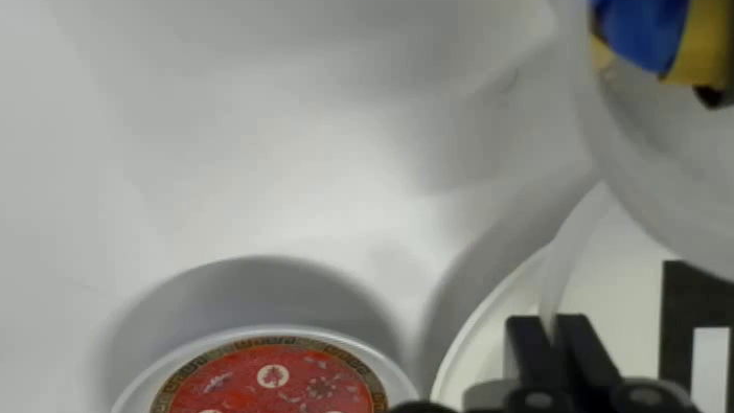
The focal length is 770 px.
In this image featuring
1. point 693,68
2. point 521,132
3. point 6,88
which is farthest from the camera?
point 521,132

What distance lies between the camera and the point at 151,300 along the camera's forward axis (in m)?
0.200

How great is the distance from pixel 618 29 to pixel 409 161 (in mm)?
67

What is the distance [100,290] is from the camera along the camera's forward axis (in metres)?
0.196

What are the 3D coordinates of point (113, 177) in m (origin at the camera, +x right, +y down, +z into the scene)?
(-0.058, -0.006, 0.181)

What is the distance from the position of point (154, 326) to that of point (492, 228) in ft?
0.306

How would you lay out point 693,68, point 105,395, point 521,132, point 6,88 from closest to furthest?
point 693,68 < point 6,88 < point 521,132 < point 105,395

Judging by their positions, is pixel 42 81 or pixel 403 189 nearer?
pixel 42 81

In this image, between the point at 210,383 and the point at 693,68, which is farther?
the point at 210,383

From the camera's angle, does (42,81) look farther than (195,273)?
No

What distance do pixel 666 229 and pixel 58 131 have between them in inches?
5.49

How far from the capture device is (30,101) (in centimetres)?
17.0

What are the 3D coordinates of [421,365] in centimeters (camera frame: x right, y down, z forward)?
(1.7, 4.8, 22.7)

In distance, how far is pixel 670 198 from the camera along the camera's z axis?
0.589 ft

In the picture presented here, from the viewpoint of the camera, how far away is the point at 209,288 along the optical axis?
0.200m

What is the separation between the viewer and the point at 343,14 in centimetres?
16.9

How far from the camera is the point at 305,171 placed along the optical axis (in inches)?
7.37

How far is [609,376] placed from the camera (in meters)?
0.135

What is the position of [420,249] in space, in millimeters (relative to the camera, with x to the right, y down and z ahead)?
(14, 12, 204)

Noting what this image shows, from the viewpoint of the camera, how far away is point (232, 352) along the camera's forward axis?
204mm
